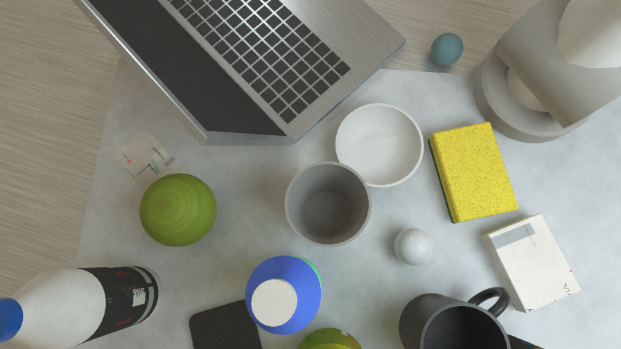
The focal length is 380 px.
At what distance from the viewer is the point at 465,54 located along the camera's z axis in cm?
50.9

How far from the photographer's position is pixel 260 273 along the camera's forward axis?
0.995ft

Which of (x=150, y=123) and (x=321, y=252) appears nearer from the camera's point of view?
(x=321, y=252)

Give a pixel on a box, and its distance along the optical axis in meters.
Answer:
[529,263], 0.423 meters

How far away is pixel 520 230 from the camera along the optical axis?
43.1 cm

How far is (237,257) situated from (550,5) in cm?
42.3

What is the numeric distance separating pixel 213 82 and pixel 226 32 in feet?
0.43

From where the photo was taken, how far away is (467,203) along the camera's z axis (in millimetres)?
438

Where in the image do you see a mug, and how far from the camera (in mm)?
[455,322], 432 mm

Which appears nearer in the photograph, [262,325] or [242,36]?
[262,325]

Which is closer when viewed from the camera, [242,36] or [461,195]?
[461,195]

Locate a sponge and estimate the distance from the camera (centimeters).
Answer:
(471, 172), 44.6 centimeters

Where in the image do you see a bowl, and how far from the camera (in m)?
[380,144], 0.481 m

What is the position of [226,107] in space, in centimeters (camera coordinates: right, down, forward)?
(-8.5, -6.8, 38.5)

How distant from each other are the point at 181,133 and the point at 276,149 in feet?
0.42

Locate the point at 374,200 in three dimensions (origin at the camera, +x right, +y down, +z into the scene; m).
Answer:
(0.079, 0.032, 0.470)

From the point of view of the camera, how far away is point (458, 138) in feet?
1.49

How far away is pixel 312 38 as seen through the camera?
1.661 ft

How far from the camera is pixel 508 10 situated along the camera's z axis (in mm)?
521

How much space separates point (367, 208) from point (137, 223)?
288 mm

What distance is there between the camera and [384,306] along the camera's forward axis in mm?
442
